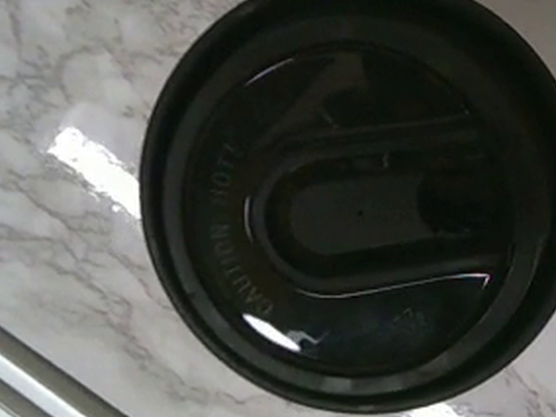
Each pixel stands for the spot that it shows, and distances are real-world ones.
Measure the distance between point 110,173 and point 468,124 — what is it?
0.176 m

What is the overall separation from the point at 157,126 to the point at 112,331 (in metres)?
0.157

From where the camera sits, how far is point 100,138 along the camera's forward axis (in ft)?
0.915

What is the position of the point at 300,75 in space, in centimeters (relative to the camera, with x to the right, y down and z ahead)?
(0.4, -2.4, 13.7)

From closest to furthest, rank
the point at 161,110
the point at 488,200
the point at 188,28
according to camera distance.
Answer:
the point at 488,200
the point at 161,110
the point at 188,28

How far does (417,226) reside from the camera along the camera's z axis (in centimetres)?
13.5

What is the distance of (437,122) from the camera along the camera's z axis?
5.19 inches

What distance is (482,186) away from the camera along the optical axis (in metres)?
0.131

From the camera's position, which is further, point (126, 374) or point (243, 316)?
point (126, 374)

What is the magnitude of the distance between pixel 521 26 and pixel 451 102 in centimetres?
12.7

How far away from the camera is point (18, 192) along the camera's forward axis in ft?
0.951

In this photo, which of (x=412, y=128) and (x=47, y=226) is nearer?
(x=412, y=128)

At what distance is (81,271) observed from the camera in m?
0.291

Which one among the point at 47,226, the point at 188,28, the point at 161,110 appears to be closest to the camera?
the point at 161,110

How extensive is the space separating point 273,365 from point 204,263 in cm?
2.3

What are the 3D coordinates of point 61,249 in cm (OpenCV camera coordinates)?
(-7.8, 1.5, 29.1)

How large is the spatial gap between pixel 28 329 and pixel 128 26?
119 millimetres

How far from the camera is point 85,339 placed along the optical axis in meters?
0.295

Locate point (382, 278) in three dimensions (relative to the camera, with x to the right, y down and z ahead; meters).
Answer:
(0.019, 0.013, 0.139)

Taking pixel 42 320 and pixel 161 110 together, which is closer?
pixel 161 110

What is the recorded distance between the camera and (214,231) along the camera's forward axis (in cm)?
14.7

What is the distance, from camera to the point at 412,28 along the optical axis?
0.134m

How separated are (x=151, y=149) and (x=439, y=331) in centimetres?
6.5
